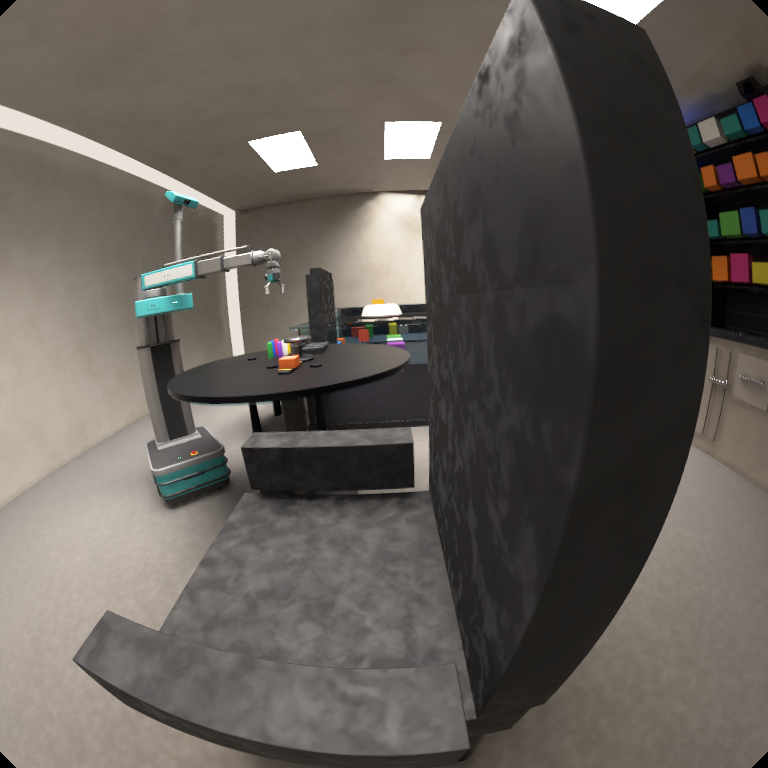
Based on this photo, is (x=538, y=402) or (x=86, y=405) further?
(x=86, y=405)

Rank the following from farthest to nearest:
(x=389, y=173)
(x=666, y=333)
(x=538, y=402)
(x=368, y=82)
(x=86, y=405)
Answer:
(x=389, y=173)
(x=86, y=405)
(x=368, y=82)
(x=538, y=402)
(x=666, y=333)

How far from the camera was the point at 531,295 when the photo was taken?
0.18 metres

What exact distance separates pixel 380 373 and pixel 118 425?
3.33 metres

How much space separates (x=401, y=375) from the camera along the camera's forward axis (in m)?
2.50

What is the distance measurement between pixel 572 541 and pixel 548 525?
2.0cm

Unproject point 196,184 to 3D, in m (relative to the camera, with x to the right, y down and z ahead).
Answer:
(-2.613, -2.780, 3.322)

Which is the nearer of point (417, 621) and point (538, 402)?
point (538, 402)

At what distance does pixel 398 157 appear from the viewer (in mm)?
3485

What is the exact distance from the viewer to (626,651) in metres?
0.55

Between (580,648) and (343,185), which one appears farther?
(343,185)

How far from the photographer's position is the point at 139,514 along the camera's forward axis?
1383 millimetres

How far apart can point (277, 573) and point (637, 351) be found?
0.66m

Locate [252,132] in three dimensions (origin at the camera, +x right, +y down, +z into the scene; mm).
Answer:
(-1366, -2613, 2411)

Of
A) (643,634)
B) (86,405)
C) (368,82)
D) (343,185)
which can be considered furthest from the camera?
(343,185)

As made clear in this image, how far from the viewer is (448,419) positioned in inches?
19.85

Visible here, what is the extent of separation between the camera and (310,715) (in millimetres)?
171

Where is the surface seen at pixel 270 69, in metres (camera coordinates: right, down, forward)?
(-0.867, -2.401, 1.487)

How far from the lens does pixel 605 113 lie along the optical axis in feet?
0.29

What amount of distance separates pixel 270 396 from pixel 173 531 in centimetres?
110.4

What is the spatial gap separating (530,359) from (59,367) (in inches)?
137.10

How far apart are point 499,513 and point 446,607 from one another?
326mm

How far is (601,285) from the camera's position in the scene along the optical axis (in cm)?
11.3
